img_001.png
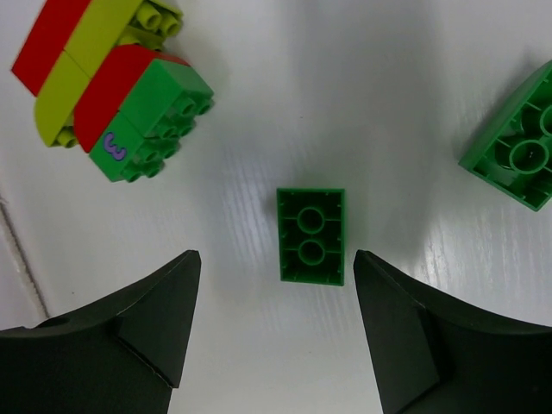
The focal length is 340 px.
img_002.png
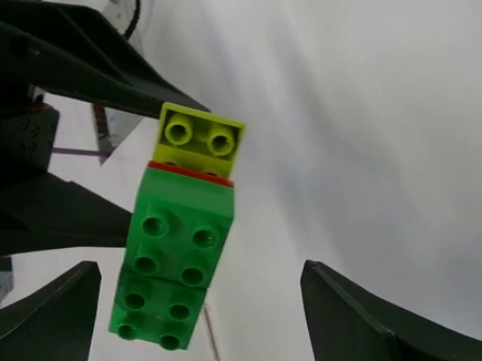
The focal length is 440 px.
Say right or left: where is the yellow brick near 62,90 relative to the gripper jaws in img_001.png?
left
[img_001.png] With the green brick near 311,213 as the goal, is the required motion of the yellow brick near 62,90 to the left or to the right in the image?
right
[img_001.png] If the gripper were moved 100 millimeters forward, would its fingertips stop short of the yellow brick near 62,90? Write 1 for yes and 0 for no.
0
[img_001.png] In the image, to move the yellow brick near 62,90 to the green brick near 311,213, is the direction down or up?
down
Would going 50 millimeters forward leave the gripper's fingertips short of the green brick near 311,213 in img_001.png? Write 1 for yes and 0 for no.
0
